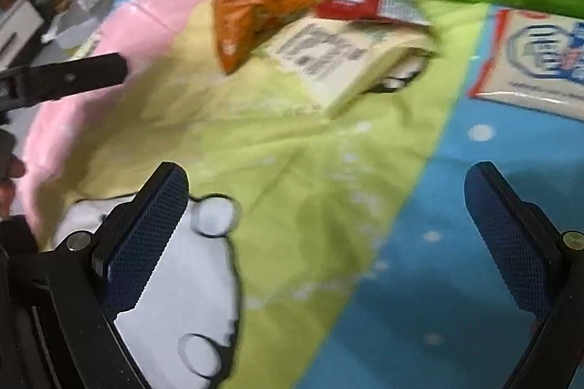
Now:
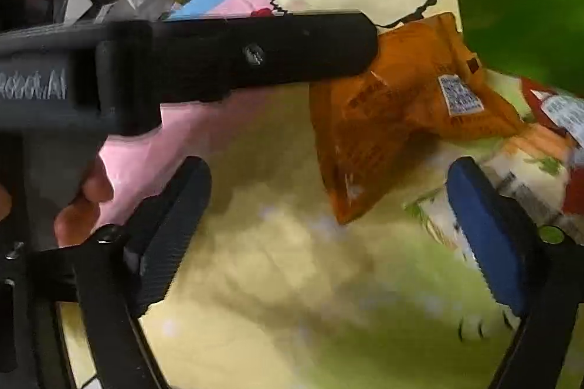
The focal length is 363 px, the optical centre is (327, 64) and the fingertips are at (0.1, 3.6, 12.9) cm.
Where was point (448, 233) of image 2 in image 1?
[275, 55]
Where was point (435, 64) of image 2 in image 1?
out of view
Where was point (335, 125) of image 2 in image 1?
[217, 17]
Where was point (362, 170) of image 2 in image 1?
[232, 37]
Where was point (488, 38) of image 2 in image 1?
out of view
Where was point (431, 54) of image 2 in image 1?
out of view
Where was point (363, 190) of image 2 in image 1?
[235, 48]
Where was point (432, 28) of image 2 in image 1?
out of view
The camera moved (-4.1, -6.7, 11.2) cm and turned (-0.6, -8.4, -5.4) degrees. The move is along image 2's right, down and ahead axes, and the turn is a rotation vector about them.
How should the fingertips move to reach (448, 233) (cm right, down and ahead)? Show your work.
In image 1: (275, 55)
Lens distortion: too large to triangulate
Estimated depth ≈ 11.1 cm
Right of the camera ≈ 4.2 cm
Down from the camera ≈ 5.9 cm
From the fingertips = (right, down, depth) - fingertips = (4.2, 5.9, 11.1) - (0.1, 3.6, 12.9) = (4.1, 2.3, -1.8) cm
If I closed now, would that point be between the fingertips? maybe
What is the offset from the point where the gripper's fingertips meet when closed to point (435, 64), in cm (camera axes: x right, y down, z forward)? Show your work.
In image 1: out of view, so can't triangulate
Estimated depth ≈ 13.2 cm
Right of the camera ≈ 4.1 cm
Down from the camera ≈ 0.0 cm
From the fingertips = (right, down, depth) - fingertips = (4.1, 0.0, 13.2) - (0.1, 3.6, 12.9) = (4.0, -3.6, 0.3) cm
If I closed now, would that point be between the fingertips? no
